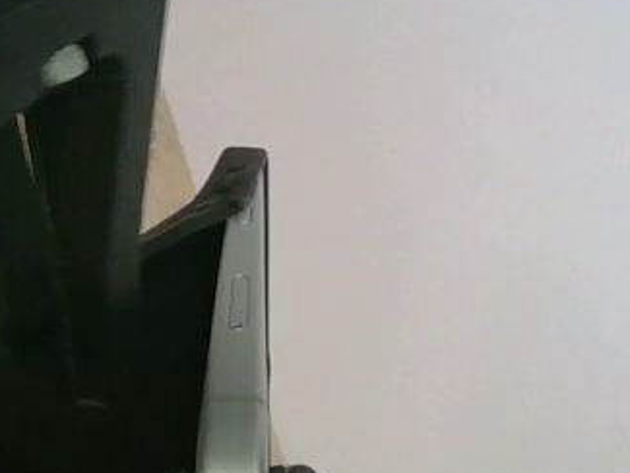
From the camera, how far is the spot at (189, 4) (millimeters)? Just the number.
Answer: 614
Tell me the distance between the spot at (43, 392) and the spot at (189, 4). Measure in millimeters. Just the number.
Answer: 568
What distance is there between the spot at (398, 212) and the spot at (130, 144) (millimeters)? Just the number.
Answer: 456
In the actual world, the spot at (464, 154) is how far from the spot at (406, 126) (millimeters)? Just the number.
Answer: 45
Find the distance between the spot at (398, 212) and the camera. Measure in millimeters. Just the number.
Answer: 546
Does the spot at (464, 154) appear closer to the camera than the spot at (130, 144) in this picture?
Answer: no
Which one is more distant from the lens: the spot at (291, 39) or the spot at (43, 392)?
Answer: spot at (291, 39)
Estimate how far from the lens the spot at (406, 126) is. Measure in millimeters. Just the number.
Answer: 541
